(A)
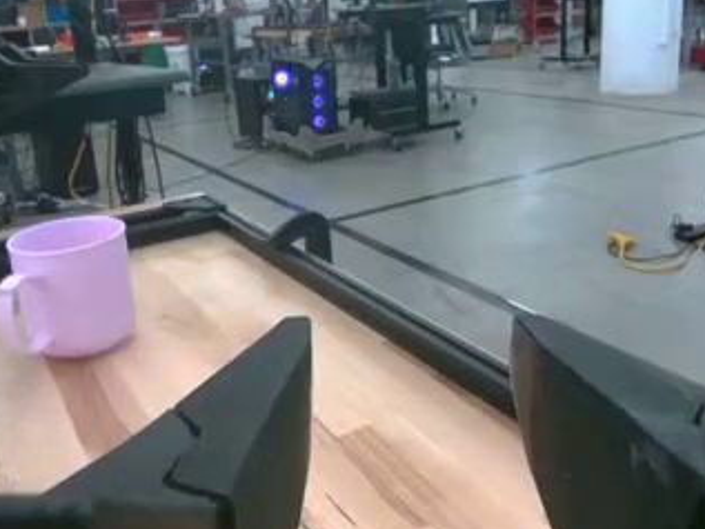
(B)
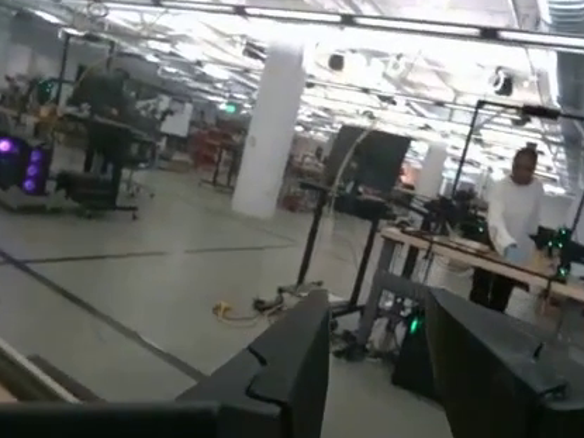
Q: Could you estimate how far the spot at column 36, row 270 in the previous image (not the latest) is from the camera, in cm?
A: 50.7cm
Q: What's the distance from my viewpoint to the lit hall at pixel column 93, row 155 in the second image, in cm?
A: 470.9cm
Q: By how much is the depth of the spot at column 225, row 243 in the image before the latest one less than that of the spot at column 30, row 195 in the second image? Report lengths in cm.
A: 347.1cm
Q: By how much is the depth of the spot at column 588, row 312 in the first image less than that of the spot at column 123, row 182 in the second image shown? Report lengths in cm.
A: 249.0cm
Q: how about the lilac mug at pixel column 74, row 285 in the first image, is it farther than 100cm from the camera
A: no
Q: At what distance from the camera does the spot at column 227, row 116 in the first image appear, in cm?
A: 588.6cm
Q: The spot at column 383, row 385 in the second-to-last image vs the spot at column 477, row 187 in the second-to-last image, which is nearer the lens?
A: the spot at column 383, row 385 in the second-to-last image
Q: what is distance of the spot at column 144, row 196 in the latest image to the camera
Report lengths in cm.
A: 567.8cm
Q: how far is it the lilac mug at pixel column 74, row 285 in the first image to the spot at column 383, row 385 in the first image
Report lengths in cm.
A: 23.2cm
